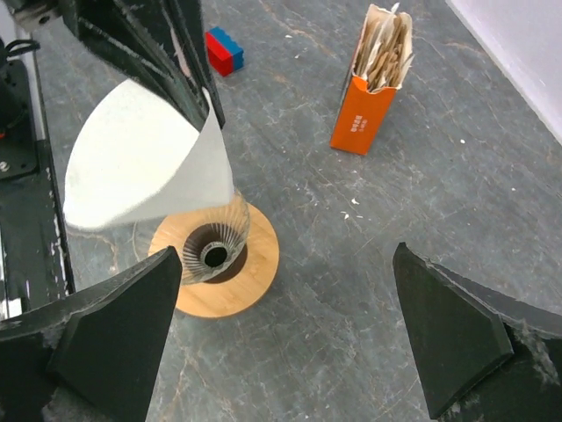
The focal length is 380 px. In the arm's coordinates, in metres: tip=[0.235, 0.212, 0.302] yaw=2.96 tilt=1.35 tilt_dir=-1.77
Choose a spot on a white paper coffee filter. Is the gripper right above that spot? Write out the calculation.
White paper coffee filter: pixel (139, 158)
Where the gripper would land: (261, 348)
Gap right in the image ≈ -0.083 m
Gap up in the image ≈ 0.076 m
Image right, in the arm's axes = (cos(yaw), sin(yaw)) = (cos(2.96), sin(2.96)) = (-0.984, 0.181)
Image up, in the arm's axes = (-sin(yaw), cos(yaw)) = (-0.181, -0.984)
Move = gap right × image right + gap up × image up = -0.083 × (-0.984, 0.181) + 0.076 × (-0.181, -0.984) = (0.068, -0.090) m
New position = tip + move = (0.235, 0.212) + (0.068, -0.090) = (0.303, 0.122) m
Length of the move = √(0.068² + (-0.090)²) = 0.113 m
Lined up (within 0.02 m)? 0.113 ≥ 0.02, so no
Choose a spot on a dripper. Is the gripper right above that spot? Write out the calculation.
Dripper: pixel (214, 251)
Where the gripper would land: (261, 348)
Gap right in the image ≈ -0.051 m
Gap up in the image ≈ 0.077 m
Image right, in the arm's axes = (cos(yaw), sin(yaw)) = (cos(2.96), sin(2.96)) = (-0.984, 0.181)
Image up, in the arm's axes = (-sin(yaw), cos(yaw)) = (-0.181, -0.984)
Move = gap right × image right + gap up × image up = -0.051 × (-0.984, 0.181) + 0.077 × (-0.181, -0.984) = (0.036, -0.085) m
New position = tip + move = (0.235, 0.212) + (0.036, -0.085) = (0.271, 0.127) m
Length of the move = √(0.036² + (-0.085)²) = 0.092 m
Lined up (within 0.02 m)? 0.092 ≥ 0.02, so no
